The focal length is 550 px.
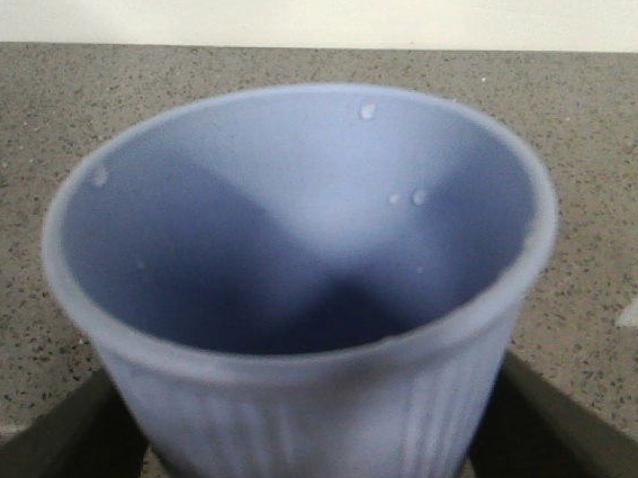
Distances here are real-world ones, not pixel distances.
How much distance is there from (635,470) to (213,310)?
0.097m

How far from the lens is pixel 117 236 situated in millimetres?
110

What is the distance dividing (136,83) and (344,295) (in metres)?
0.247

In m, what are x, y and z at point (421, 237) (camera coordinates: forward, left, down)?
(0.129, -0.024, 0.000)

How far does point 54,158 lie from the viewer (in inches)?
11.52

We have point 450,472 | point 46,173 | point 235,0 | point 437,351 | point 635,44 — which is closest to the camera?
point 437,351

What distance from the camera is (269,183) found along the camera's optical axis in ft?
0.451

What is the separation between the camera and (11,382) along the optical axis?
0.685ft

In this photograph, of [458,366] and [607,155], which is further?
[607,155]

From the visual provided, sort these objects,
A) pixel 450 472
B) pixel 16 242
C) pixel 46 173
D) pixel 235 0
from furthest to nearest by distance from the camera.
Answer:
pixel 235 0, pixel 46 173, pixel 16 242, pixel 450 472

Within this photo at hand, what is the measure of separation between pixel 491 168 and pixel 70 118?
0.916 feet

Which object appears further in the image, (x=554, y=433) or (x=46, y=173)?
(x=46, y=173)

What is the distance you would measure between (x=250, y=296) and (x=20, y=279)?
0.146 m

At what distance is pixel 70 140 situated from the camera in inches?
11.91

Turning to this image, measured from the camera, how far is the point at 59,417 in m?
0.086

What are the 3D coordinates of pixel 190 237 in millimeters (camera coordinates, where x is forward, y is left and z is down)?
(130, 30, 0)

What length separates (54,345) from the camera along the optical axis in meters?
0.220

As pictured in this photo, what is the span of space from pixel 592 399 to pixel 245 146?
166mm

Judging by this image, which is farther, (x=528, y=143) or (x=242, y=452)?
(x=528, y=143)

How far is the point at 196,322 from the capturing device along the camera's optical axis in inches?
5.33

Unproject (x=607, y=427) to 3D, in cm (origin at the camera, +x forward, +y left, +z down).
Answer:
(8.2, -4.2, 2.8)

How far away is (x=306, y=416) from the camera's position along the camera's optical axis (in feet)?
0.225

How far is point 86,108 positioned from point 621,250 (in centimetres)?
29.4
